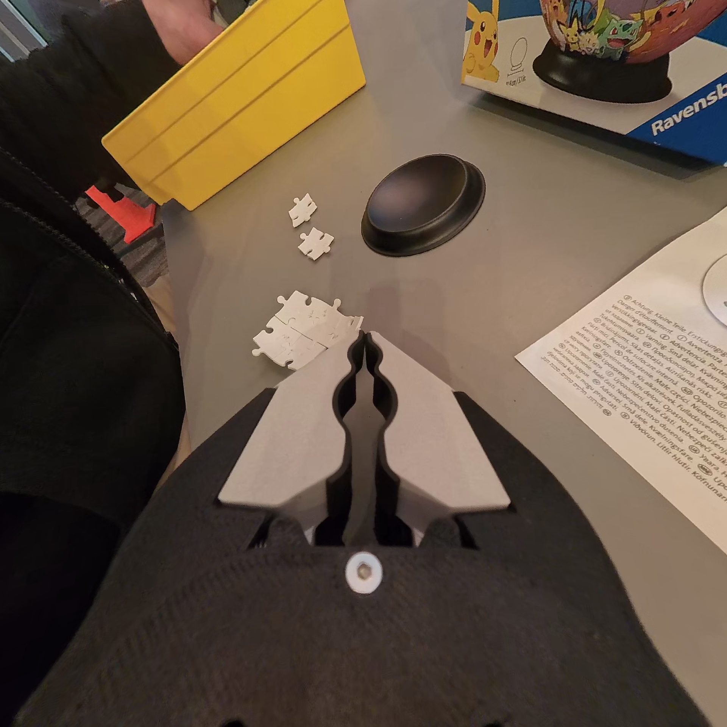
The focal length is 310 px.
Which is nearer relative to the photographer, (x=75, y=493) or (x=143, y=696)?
(x=143, y=696)

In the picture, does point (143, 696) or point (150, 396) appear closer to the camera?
point (143, 696)

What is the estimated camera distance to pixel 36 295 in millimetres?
179

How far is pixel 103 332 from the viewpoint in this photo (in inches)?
8.21

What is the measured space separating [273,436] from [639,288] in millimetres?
169

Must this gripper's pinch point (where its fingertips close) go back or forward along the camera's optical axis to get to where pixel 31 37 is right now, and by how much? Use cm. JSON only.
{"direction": "forward", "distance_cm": 232.7}

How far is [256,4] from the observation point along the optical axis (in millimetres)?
262

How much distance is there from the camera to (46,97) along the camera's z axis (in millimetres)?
294

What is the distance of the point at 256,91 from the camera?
316 millimetres

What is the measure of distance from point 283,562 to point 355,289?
0.19 m

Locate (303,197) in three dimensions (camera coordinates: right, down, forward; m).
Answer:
(-0.059, -0.163, 0.300)

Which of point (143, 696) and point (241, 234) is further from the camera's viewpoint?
point (241, 234)

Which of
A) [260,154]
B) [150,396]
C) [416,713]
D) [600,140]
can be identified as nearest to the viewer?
[416,713]

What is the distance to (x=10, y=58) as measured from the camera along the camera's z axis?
2.43 m

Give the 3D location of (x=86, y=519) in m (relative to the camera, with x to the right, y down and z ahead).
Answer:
(-0.163, 0.092, 0.179)

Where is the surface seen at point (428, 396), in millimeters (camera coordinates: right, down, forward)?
(20, 10, 94)

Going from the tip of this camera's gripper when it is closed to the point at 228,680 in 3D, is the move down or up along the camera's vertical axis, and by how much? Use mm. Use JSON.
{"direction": "down", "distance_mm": 56}

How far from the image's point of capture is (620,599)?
50mm

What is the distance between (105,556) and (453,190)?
1.052 ft

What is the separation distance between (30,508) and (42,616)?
5.9cm

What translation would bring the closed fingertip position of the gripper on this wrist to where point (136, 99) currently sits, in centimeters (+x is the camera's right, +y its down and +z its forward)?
(-24.4, -26.9, 17.5)

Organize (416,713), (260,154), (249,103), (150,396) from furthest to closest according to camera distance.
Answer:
(260,154) → (249,103) → (150,396) → (416,713)

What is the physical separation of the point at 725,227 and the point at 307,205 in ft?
0.91

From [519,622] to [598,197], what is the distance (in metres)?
0.21

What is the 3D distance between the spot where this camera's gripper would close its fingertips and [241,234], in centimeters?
24.6

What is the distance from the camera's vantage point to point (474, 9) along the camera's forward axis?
8.01 inches

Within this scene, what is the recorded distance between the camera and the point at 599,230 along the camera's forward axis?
0.524 ft
